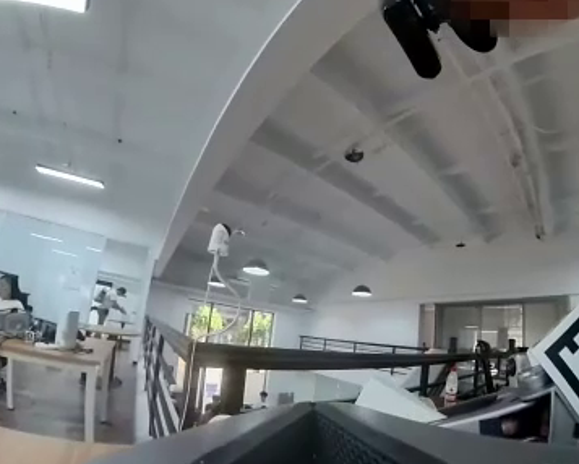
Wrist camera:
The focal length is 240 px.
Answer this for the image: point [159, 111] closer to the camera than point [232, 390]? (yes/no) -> No.
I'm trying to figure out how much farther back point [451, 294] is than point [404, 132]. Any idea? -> By about 1.94 m.
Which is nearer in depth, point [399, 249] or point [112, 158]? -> Looks like point [112, 158].
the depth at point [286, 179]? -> About 4.36 m from the camera.
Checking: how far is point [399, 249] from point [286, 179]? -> They're about 3.75 m apart.
